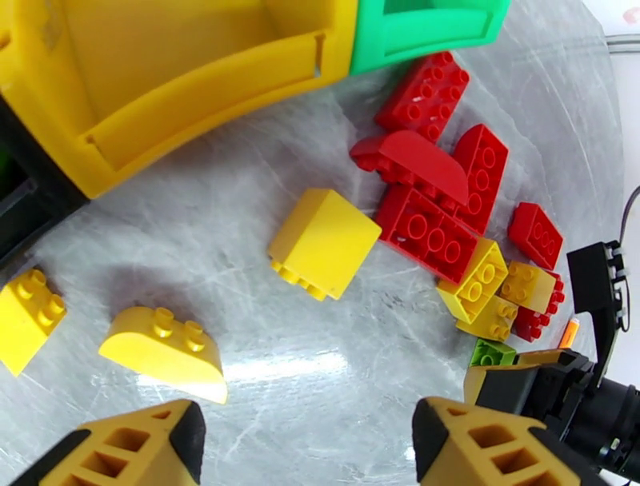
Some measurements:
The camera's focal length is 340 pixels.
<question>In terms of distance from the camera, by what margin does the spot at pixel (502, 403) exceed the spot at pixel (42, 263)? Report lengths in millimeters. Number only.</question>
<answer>37</answer>
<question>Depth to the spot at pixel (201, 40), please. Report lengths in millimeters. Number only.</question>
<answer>131</answer>
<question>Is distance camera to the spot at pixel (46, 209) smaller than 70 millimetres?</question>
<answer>no</answer>
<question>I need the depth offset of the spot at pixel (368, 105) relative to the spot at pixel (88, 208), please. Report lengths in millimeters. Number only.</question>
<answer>38</answer>
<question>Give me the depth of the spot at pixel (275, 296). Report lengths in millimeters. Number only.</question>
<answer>174</answer>
